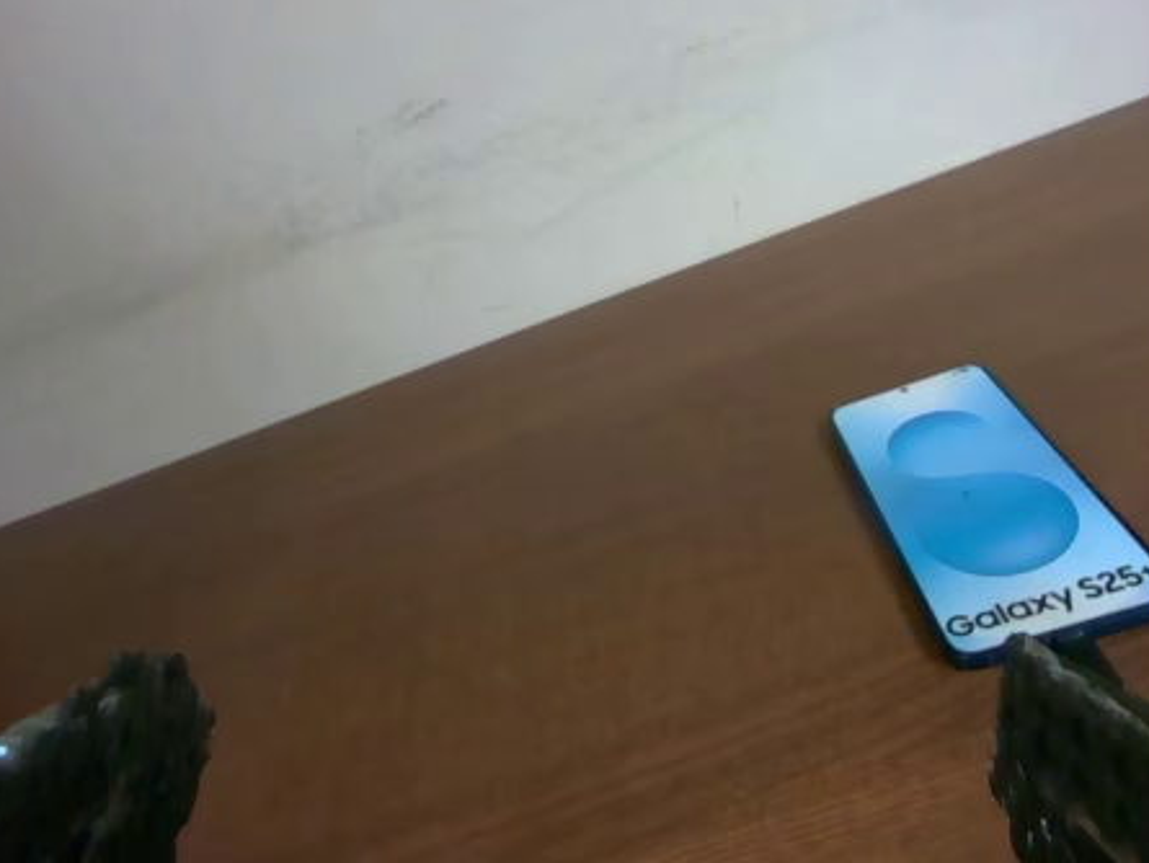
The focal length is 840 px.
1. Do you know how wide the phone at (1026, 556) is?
roughly 7.5 cm
